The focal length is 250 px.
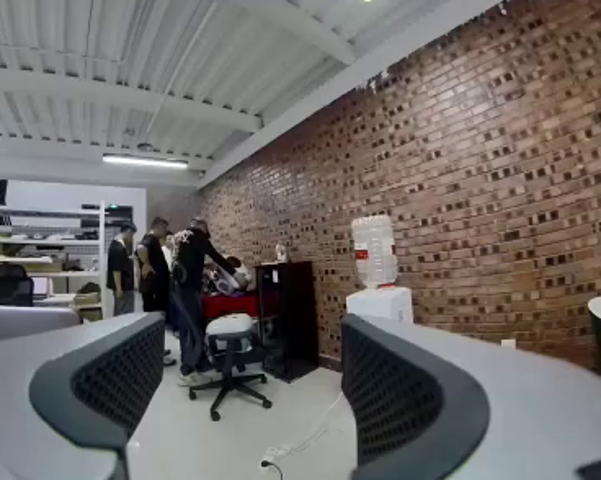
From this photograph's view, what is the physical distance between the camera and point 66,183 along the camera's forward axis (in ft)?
9.26

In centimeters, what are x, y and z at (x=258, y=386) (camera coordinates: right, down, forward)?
(-32.3, 129.9, 207.6)

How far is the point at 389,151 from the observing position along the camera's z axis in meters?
1.82

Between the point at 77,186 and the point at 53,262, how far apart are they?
1678 mm

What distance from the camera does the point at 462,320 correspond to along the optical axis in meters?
1.56

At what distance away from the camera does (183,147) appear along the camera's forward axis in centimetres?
349.7

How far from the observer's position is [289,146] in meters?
2.58

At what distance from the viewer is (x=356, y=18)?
1597 mm

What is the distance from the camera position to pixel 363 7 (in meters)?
1.48

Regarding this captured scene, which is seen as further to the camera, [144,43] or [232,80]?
[232,80]

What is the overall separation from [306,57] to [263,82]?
21.53 inches

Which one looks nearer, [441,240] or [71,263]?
[441,240]

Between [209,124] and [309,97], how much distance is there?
151.6 centimetres

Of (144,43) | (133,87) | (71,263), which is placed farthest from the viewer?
(71,263)

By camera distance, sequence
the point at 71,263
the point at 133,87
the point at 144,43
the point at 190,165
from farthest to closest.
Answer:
the point at 190,165 → the point at 71,263 → the point at 133,87 → the point at 144,43

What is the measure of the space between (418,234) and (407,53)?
1.39m

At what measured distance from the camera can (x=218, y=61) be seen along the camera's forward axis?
1819mm

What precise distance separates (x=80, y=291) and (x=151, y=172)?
2259 millimetres

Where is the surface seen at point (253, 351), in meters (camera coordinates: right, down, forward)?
(-0.321, 0.837, 1.789)

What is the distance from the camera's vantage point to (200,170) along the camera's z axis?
430.4 cm

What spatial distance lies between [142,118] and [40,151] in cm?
173.3

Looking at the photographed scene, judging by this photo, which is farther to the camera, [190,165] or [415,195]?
[190,165]

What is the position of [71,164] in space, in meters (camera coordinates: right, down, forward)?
(-3.523, -1.046, 2.694)
